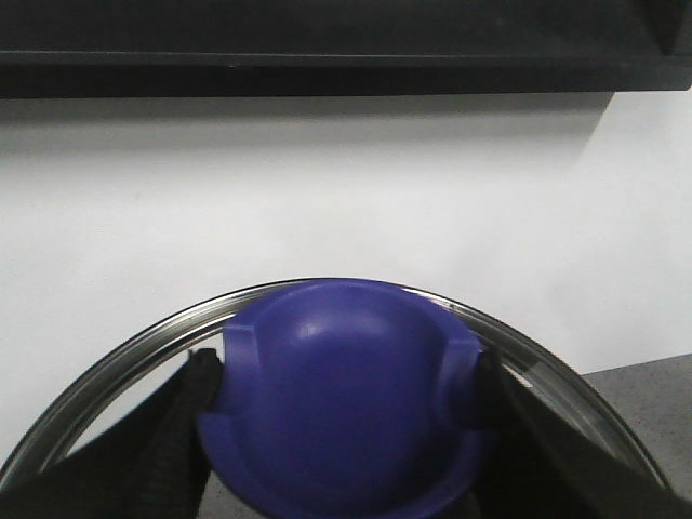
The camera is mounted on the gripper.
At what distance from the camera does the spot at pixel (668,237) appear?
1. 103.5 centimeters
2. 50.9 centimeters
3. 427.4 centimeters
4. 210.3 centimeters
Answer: 2
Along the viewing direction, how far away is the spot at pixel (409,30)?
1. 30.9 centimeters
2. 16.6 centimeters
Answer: 1
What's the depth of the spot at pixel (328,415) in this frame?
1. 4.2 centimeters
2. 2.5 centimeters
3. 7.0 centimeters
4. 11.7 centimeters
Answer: 4
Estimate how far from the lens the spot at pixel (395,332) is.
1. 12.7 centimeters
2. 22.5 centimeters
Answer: 1
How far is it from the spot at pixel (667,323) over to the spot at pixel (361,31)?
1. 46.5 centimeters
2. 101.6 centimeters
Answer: 1
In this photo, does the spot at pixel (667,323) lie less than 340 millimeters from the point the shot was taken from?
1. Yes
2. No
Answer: 2
